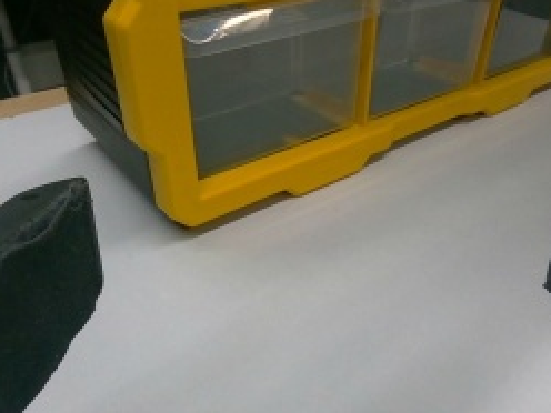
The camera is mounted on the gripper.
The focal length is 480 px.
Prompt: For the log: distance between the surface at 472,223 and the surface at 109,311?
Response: 188 mm

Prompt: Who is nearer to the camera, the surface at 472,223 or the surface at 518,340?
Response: the surface at 518,340

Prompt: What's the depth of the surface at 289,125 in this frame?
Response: 272 mm

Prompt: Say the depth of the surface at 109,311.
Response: 208 mm

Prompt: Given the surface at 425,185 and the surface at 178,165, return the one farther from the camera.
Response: the surface at 425,185

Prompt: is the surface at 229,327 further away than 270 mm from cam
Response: no

